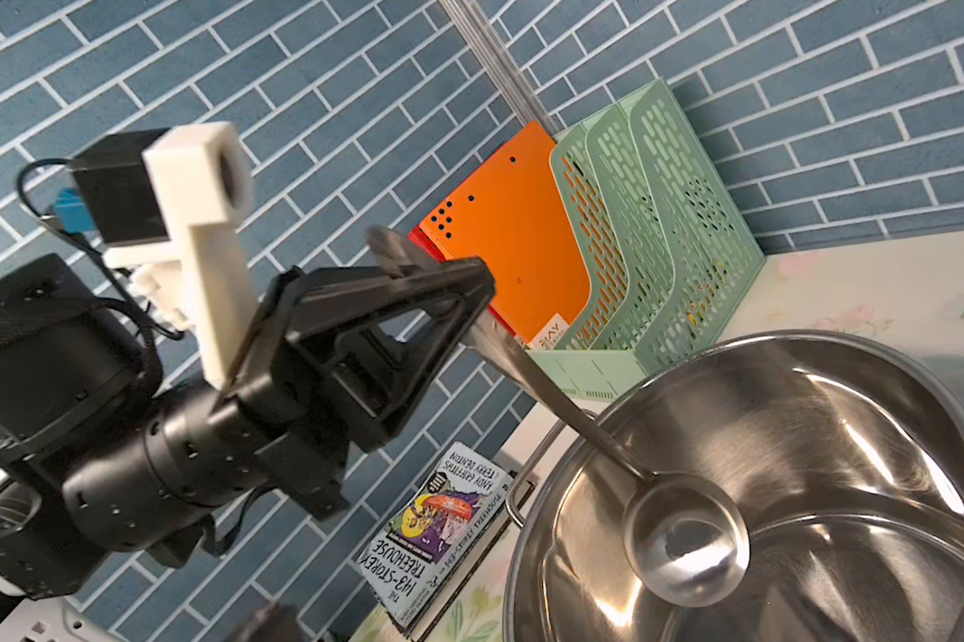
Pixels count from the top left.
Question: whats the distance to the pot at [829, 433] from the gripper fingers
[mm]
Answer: The gap is 368 millimeters.

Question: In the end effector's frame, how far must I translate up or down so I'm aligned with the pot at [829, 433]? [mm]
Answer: Move 166 millimeters down.

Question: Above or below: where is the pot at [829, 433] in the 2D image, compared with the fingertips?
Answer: The pot at [829, 433] appears above the fingertips in the 2D image.

